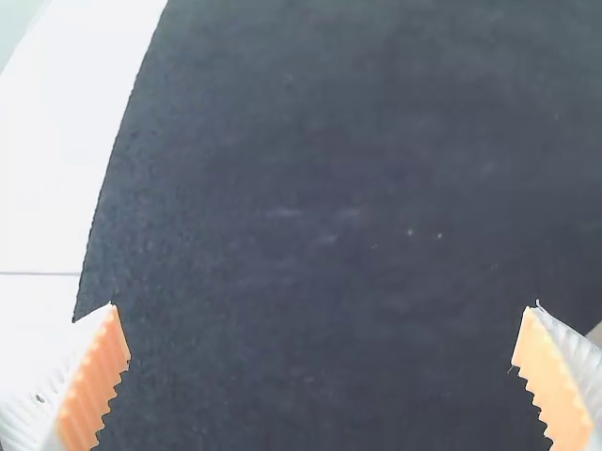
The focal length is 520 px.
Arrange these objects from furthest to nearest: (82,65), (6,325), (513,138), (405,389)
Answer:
(82,65), (513,138), (6,325), (405,389)

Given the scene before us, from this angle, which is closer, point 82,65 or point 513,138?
point 513,138

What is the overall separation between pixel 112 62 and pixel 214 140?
0.240 m

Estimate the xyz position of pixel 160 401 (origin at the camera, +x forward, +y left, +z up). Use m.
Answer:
(0.355, 0.123, -0.125)

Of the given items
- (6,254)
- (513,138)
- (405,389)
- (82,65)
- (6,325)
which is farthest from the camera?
(82,65)

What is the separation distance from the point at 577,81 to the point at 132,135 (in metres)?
0.548

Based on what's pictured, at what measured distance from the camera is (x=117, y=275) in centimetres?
41.3

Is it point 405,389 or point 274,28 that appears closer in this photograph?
point 405,389

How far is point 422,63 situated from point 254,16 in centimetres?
23.1

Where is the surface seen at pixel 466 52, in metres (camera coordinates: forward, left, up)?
(0.593, -0.177, 0.229)

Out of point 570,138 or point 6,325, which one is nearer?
point 6,325

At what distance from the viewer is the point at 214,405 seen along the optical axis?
1.168ft

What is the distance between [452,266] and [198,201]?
0.231 meters

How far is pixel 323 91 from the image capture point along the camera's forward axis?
53.9 centimetres

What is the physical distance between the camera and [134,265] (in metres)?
0.419

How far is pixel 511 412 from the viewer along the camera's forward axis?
0.356 m

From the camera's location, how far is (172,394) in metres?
0.359

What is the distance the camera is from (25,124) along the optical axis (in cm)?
54.2

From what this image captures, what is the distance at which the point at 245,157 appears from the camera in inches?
19.13

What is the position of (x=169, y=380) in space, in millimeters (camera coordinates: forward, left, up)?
(365, 117, -110)

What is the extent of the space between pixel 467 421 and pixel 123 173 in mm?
384

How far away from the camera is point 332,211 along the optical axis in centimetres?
45.3

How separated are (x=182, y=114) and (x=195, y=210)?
131 mm
